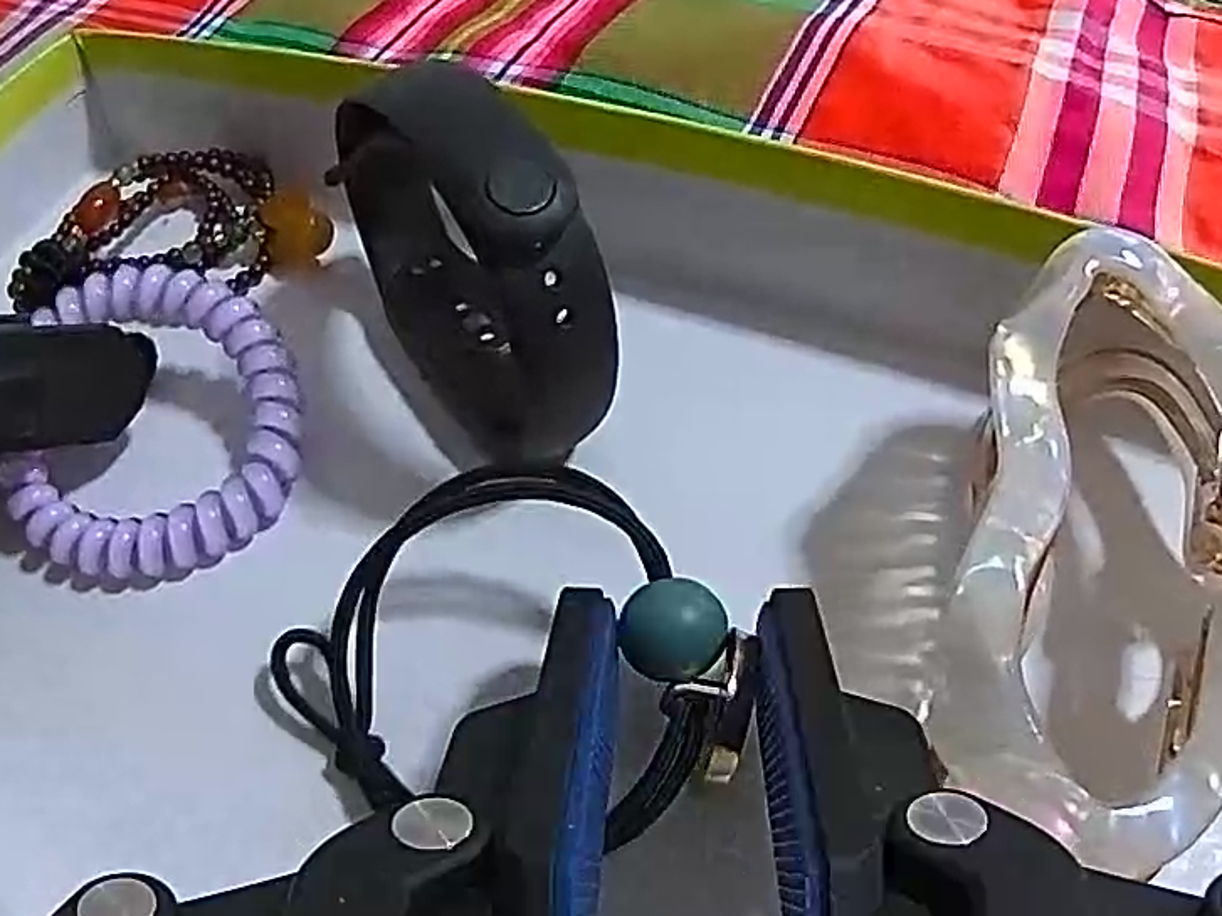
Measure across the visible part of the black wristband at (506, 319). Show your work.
True span ≈ 6.0 cm
Edge pixels: (409, 65), (560, 459)
Apparent span = √((560 - 409)² + (459 - 65)²) = 422 px
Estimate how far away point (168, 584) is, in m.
0.142
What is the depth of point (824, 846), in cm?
7.3
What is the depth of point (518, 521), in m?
0.151
